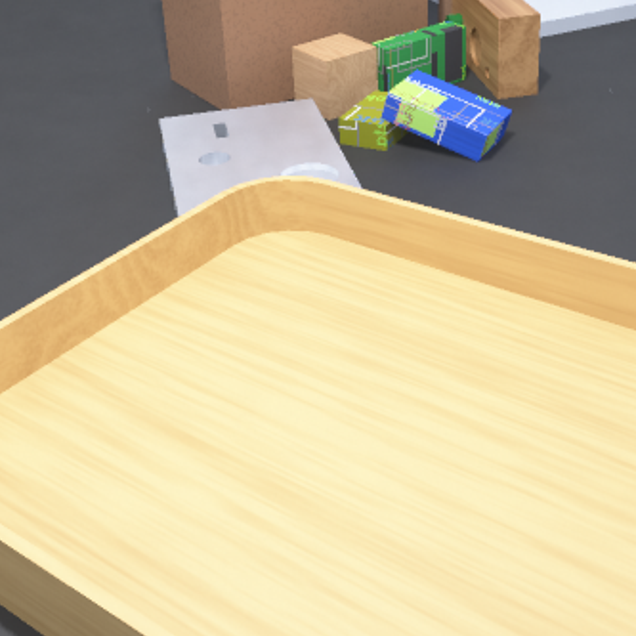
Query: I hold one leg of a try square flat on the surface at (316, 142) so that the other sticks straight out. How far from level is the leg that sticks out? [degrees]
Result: 90
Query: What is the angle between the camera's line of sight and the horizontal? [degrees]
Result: 33
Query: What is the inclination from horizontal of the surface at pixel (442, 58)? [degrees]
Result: 90
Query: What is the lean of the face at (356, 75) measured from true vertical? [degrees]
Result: 0
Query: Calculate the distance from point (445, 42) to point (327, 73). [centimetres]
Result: 10
